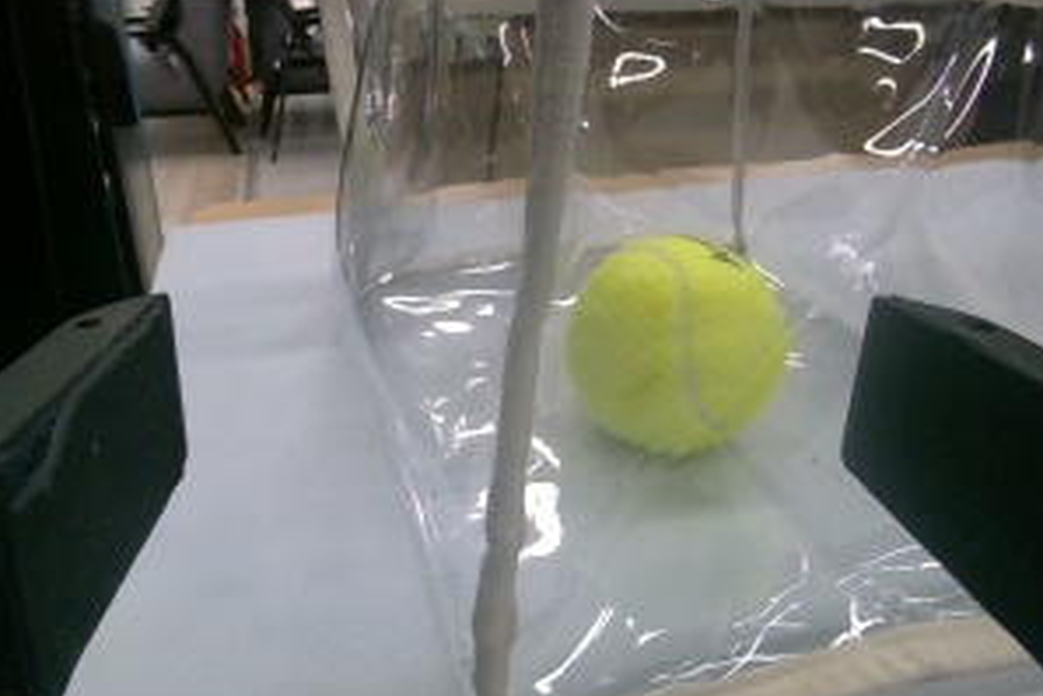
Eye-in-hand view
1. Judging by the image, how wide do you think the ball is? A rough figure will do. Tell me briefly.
Approximately 7 cm.
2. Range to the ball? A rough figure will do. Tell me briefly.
22 cm from the camera.
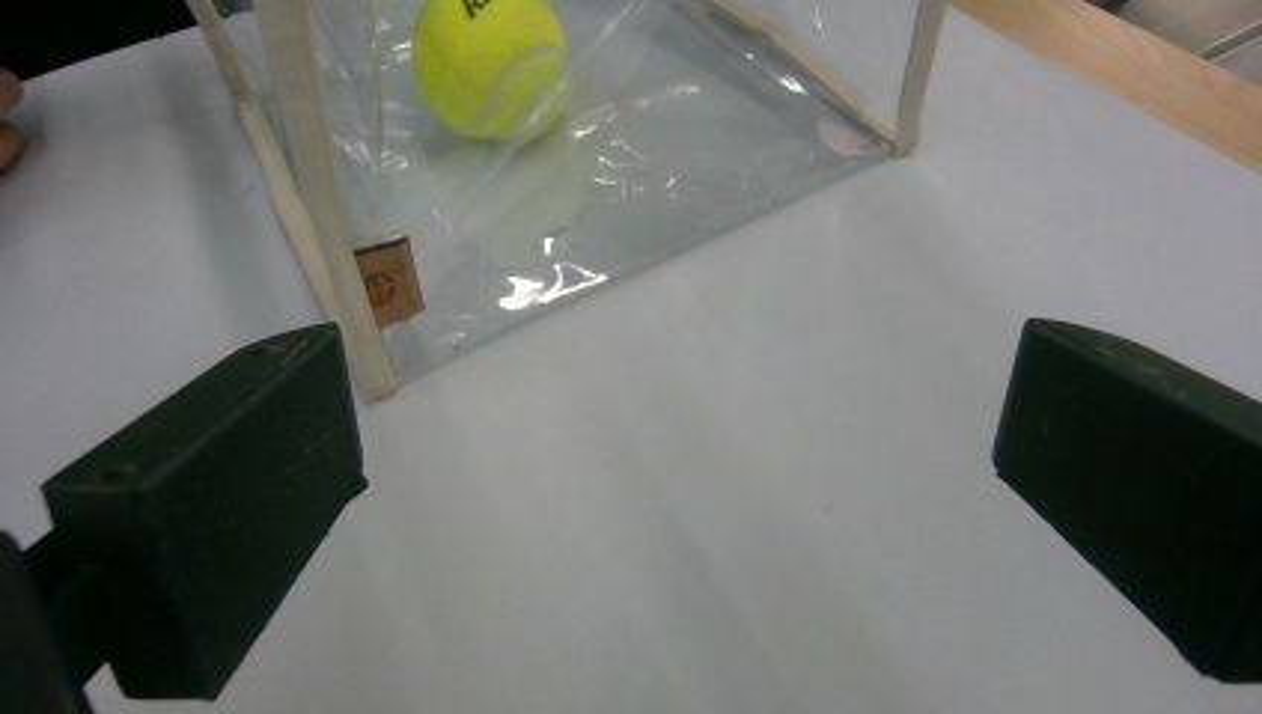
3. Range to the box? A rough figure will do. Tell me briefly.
30 cm from the camera.
